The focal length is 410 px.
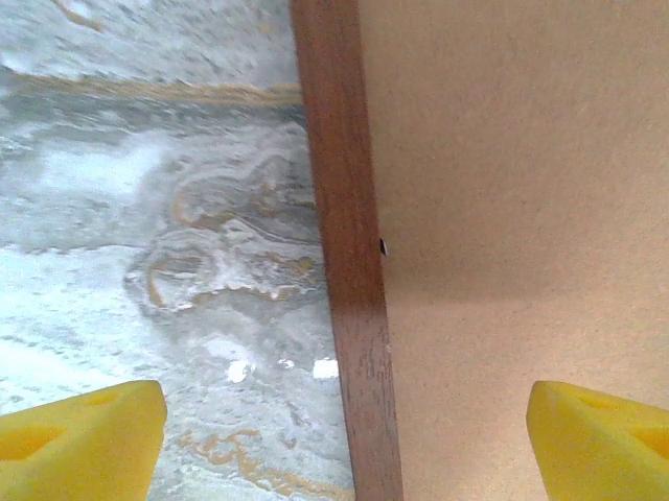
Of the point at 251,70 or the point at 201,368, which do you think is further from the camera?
the point at 201,368

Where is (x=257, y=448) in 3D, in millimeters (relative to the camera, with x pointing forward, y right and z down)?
(140, -28, 68)

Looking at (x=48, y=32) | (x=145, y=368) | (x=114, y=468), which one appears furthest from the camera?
(x=145, y=368)

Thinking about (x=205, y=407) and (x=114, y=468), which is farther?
(x=205, y=407)

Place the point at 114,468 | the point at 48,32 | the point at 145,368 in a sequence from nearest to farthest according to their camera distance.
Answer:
the point at 114,468
the point at 48,32
the point at 145,368

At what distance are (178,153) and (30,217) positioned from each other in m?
0.047

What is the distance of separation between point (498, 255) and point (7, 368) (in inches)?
6.17

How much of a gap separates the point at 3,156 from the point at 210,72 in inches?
2.44

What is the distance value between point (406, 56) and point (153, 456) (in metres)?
0.114

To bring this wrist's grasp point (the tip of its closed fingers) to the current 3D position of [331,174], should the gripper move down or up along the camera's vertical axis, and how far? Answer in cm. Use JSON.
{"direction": "up", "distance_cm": 5.4}

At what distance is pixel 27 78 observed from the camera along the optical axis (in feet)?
0.348

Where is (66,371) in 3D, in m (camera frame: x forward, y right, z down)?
(0.130, -0.087, 0.038)

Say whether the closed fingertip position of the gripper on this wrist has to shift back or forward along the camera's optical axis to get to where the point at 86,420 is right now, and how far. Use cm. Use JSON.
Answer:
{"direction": "back", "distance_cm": 2.2}

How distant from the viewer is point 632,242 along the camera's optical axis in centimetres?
12.1

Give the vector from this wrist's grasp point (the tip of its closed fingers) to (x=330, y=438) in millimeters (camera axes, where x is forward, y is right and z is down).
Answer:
(46, -4, 29)

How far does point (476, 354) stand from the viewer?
13.0 cm

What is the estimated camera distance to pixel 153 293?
12.3 centimetres

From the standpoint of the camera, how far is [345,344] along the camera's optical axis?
11.6 centimetres

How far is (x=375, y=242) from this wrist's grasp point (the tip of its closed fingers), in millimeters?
41

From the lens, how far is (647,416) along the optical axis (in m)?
0.071

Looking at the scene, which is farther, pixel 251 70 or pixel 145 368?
pixel 145 368

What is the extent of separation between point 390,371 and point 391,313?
0.056ft

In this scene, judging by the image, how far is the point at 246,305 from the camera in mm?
125

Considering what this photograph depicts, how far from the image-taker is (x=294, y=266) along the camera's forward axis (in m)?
0.122

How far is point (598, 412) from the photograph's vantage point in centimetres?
7.3

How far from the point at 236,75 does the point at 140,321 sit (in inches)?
3.09

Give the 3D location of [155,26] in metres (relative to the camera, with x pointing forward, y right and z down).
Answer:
(0.104, -0.047, -0.057)
